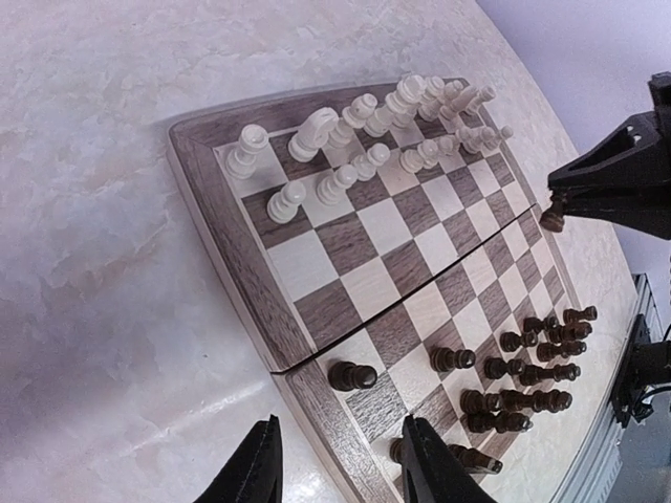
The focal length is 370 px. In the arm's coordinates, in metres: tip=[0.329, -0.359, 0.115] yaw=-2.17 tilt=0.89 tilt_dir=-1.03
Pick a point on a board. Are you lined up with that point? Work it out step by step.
Board: at (306, 280)
Spot straight below the gripper: (249, 405)
Error right in the image ≈ 0.023 m
Error up in the image ≈ 0.066 m
Image right, in the arm's axes = (cos(yaw), sin(yaw)) = (cos(-2.17), sin(-2.17)) = (-0.564, -0.826)
Image up, in the arm's axes = (-sin(yaw), cos(yaw)) = (0.826, -0.564)
Move = error right × image right + error up × image up = 0.023 × (-0.564, -0.826) + 0.066 × (0.826, -0.564) = (0.042, -0.056) m
New position = tip + move = (0.329, -0.359) + (0.042, -0.056) = (0.371, -0.415) m
Length of the move = √(0.042² + (-0.056)²) = 0.070 m
Lined up (within 0.02 m)? 0.070 ≥ 0.02, so no
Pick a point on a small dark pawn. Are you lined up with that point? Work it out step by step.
Small dark pawn: at (511, 341)
Spot straight below the gripper: (249, 405)
Error right in the image ≈ 0.175 m
Error up in the image ≈ 0.034 m
Image right, in the arm's axes = (cos(yaw), sin(yaw)) = (cos(-2.17), sin(-2.17)) = (-0.564, -0.826)
Image up, in the arm's axes = (-sin(yaw), cos(yaw)) = (0.826, -0.564)
Move = error right × image right + error up × image up = 0.175 × (-0.564, -0.826) + 0.034 × (0.826, -0.564) = (-0.071, -0.164) m
New position = tip + move = (0.329, -0.359) + (-0.071, -0.164) = (0.258, -0.523) m
Length of the move = √((-0.071)² + (-0.164)²) = 0.179 m
Lined up (within 0.02 m)? 0.179 ≥ 0.02, so no
